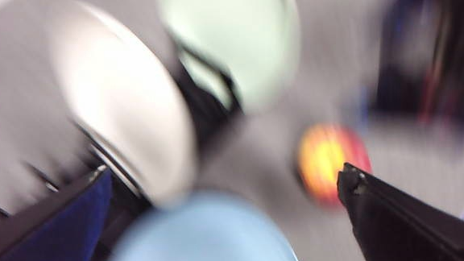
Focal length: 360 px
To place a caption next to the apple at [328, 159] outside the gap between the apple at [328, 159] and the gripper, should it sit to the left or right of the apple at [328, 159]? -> right
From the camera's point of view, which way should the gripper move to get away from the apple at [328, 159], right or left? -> left
